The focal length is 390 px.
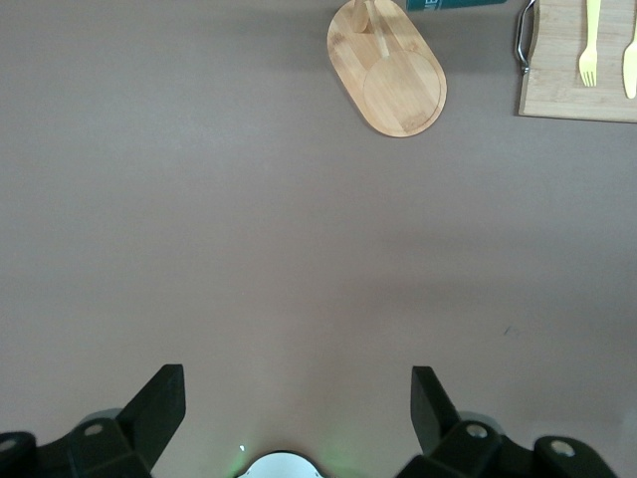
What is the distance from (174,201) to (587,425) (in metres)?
0.834

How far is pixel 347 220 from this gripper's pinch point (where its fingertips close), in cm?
48.3

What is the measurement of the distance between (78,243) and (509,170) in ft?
2.352

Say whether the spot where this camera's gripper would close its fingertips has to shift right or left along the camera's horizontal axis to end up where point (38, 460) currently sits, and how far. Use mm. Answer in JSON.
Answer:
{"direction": "left", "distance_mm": 63}

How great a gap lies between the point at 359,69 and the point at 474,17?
19.1 centimetres

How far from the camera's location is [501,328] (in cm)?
66.9

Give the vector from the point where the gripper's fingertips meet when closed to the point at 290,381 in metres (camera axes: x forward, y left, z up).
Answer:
(0.517, 0.045, -0.183)

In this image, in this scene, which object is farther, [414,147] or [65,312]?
[65,312]

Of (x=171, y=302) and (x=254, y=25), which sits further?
(x=171, y=302)

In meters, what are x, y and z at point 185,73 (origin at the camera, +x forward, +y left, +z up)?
(0.590, 0.209, 0.262)

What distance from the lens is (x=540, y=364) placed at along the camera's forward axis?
2.234ft

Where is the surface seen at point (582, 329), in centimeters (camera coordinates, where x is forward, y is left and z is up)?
(67.1, -45.8, -15.0)

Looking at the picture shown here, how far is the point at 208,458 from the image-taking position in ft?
2.316

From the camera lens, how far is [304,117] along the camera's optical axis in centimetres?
60.4

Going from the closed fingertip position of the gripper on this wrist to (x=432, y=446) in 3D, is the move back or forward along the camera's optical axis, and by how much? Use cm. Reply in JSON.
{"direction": "back", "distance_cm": 4.4}

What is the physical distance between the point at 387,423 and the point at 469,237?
0.364m

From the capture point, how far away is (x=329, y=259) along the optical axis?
644 millimetres

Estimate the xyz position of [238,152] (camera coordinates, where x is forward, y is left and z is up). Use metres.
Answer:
(0.612, 0.132, 0.144)

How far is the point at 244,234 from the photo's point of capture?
25.01 inches

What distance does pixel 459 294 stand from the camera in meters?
0.657

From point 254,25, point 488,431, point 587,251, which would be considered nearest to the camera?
point 488,431

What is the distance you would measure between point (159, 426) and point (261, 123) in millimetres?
539

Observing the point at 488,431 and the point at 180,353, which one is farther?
the point at 180,353

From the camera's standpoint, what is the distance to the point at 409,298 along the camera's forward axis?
2.157 ft

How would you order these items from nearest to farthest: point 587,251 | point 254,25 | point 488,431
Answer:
1. point 488,431
2. point 254,25
3. point 587,251

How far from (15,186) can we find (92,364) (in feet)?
1.058

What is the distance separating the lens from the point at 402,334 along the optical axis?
668 millimetres
